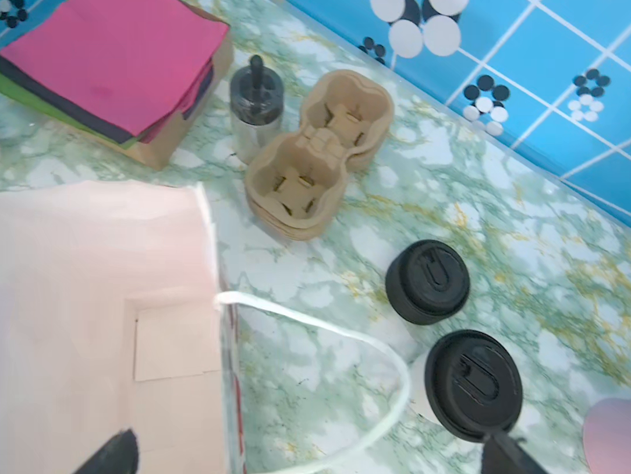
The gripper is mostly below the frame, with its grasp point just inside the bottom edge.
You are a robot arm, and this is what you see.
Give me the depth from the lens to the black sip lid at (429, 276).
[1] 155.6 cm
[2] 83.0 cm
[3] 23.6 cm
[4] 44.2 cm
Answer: 4
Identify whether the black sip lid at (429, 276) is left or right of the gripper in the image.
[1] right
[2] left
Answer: 1
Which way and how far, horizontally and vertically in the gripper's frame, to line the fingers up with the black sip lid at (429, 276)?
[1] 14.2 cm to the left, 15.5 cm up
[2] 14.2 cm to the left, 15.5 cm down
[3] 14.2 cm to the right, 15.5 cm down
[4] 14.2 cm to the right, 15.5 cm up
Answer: 3
